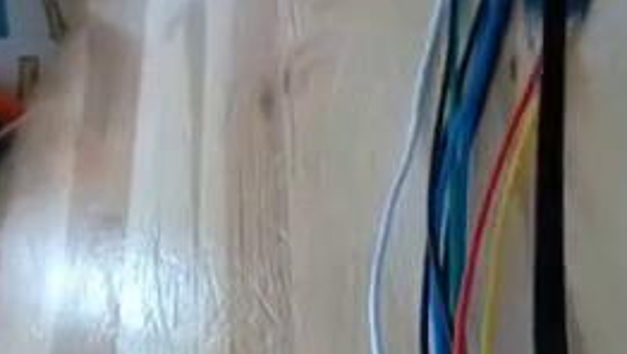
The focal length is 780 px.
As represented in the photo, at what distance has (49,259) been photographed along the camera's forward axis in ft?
1.216

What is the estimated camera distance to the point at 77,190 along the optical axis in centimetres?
38.4

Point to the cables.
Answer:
(465, 204)

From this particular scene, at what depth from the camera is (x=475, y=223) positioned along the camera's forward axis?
205 millimetres

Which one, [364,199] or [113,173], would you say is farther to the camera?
[113,173]

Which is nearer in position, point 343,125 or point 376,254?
point 376,254

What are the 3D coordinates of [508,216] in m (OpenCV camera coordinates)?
(0.051, 0.010, 0.198)

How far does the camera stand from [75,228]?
1.211 ft

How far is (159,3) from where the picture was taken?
0.422 metres

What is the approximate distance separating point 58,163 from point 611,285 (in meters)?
0.311

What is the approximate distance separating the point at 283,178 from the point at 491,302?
0.108m

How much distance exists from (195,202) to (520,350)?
16.4cm

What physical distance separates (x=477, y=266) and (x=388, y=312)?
0.029 m

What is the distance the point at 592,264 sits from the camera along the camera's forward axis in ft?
0.570

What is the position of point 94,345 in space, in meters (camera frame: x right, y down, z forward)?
(-0.082, 0.065, 0.311)

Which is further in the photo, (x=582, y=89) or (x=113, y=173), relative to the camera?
(x=113, y=173)

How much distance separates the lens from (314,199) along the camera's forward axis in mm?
260

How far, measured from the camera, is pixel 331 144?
0.878ft
